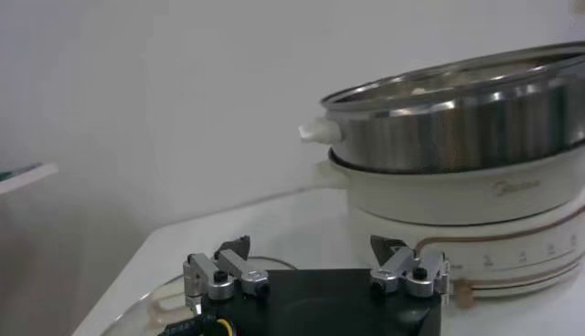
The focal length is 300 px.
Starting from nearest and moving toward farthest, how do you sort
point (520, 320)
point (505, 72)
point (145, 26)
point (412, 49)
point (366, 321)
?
point (366, 321), point (520, 320), point (505, 72), point (145, 26), point (412, 49)

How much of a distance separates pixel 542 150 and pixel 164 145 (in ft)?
2.122

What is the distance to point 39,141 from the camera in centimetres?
64.1

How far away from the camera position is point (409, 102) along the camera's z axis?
0.254 m

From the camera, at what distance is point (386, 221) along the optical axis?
1.066ft

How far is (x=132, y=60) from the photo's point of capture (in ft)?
2.001

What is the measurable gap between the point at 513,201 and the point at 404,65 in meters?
0.467

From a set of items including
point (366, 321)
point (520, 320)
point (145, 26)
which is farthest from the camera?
point (145, 26)

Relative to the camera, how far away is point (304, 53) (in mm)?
627

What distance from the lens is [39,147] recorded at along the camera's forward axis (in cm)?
64.5

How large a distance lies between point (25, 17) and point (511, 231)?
0.856m

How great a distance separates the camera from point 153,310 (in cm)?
39.7

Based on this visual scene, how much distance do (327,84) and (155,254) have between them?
49.0 cm

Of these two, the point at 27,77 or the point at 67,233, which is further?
the point at 67,233

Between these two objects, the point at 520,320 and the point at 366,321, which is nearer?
the point at 366,321

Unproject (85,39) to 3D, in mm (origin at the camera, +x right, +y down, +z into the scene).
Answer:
(-420, -262, 594)

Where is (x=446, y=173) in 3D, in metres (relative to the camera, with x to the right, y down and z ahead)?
(0.131, 0.002, 0.259)

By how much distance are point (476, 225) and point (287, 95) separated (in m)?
0.469

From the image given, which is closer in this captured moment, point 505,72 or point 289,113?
point 505,72

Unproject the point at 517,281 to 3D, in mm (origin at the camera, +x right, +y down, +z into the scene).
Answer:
(210, 105, 280)

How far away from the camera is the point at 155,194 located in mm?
691

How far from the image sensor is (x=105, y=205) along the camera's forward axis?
0.691 meters

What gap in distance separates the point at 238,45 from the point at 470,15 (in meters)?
0.492
